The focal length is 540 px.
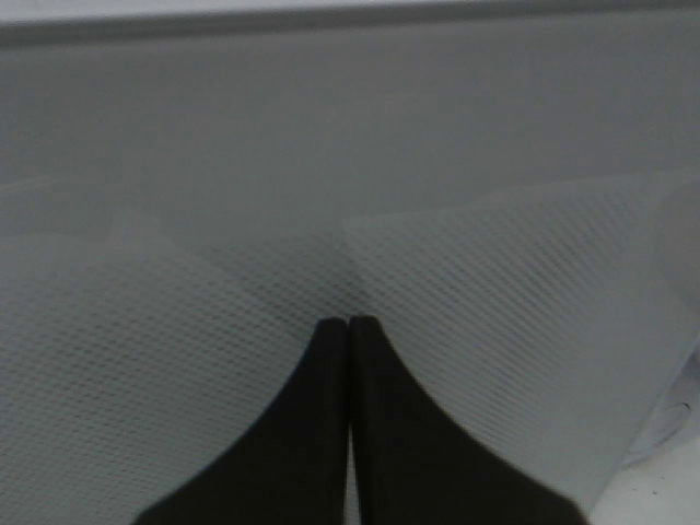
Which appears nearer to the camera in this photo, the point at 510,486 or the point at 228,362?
the point at 510,486

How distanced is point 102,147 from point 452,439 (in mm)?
76

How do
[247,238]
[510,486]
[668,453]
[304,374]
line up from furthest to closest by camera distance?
[668,453], [247,238], [304,374], [510,486]

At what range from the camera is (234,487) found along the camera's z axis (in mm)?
63

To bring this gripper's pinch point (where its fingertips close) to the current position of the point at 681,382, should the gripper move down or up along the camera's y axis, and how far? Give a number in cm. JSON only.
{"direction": "down", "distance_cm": 3.4}

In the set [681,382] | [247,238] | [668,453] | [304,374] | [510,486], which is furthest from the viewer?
[668,453]

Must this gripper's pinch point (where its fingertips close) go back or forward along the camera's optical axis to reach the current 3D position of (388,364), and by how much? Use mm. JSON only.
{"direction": "back", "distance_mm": 26}

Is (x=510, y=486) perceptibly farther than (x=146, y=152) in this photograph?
No

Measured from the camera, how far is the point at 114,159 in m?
0.099

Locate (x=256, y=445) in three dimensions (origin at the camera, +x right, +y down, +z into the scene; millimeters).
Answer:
(-12, 28, 73)

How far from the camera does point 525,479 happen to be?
0.063m

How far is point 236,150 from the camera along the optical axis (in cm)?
10.4

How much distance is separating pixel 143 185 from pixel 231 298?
31 millimetres

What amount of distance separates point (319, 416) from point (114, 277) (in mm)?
55

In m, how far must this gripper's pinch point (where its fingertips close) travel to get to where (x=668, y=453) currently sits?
0.260

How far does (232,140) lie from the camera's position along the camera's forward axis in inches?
4.05

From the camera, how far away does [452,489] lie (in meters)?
0.060

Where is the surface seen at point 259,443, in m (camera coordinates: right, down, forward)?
(-0.012, 0.028, 0.073)

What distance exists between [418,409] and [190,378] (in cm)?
6.6

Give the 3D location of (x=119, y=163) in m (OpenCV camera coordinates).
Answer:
(-0.042, -0.014, 0.099)

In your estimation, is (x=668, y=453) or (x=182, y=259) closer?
(x=182, y=259)

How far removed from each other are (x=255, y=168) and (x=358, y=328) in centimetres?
3.8

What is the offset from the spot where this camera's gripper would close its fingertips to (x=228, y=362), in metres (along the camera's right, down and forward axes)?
(-0.028, -0.003, 0.006)

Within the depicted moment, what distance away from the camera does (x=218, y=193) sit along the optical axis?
0.107m

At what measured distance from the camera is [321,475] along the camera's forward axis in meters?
0.065

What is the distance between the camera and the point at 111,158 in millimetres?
99
